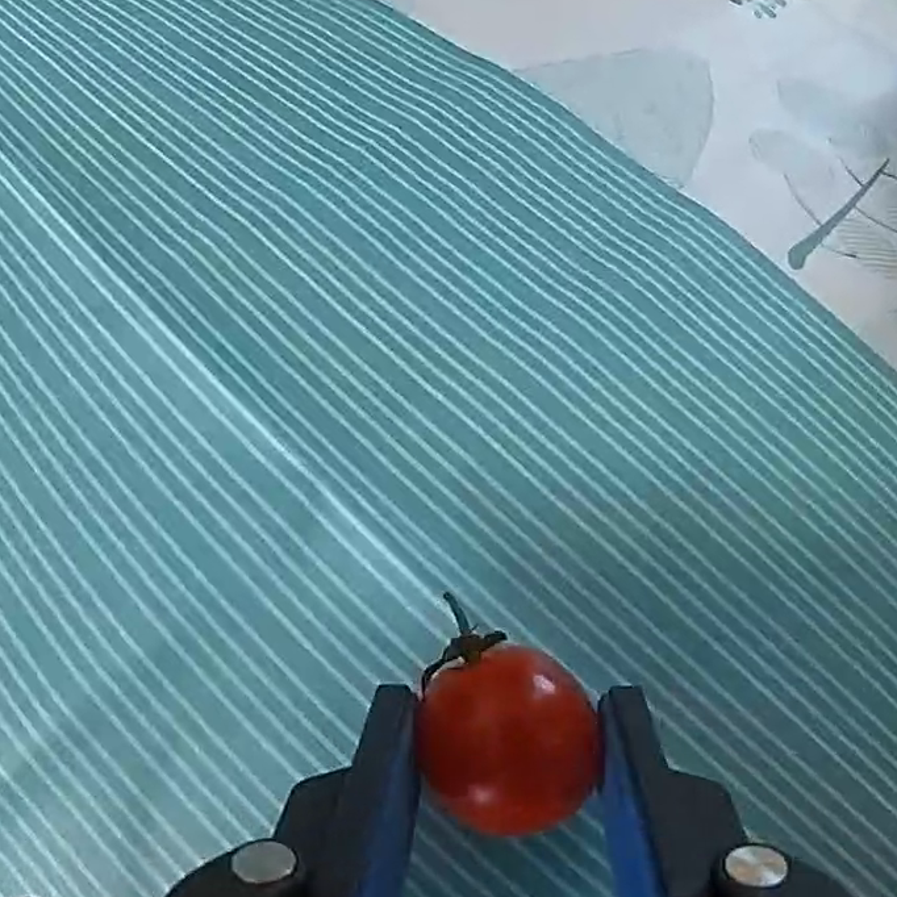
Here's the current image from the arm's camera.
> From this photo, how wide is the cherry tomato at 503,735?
2.9 centimetres
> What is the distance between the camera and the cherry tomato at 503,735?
10.7 centimetres
